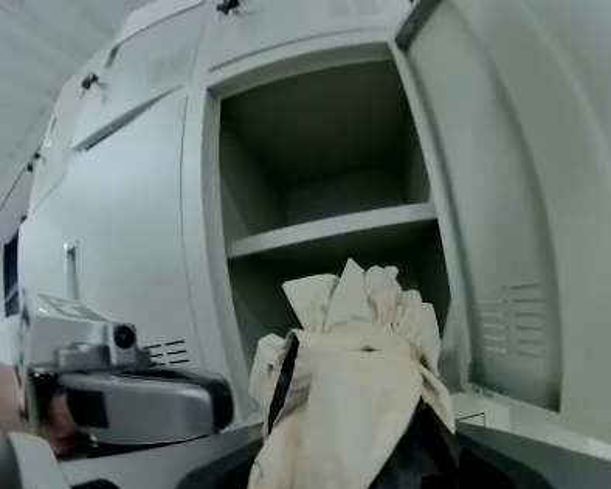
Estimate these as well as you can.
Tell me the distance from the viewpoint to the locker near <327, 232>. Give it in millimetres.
Around 283 mm.
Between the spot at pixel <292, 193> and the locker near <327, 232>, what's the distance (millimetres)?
Around 444 mm.
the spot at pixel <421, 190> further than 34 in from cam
No.
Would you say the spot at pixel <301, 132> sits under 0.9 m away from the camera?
Yes.
